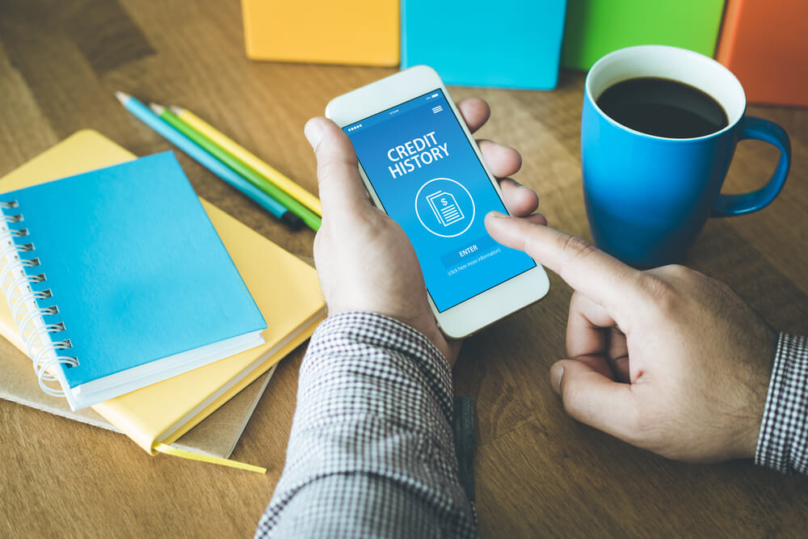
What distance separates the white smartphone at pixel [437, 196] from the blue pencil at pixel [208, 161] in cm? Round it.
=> 15 cm.
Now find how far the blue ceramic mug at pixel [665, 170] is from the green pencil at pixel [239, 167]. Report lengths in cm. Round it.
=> 24 cm.
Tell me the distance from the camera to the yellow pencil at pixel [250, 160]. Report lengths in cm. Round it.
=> 57 cm.
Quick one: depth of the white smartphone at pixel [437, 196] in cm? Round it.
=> 51 cm.
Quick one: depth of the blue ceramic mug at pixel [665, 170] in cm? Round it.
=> 46 cm.
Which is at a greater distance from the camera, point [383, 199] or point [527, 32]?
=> Point [527, 32].
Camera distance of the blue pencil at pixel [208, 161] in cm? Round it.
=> 57 cm.
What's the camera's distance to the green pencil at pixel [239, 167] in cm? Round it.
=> 57 cm.
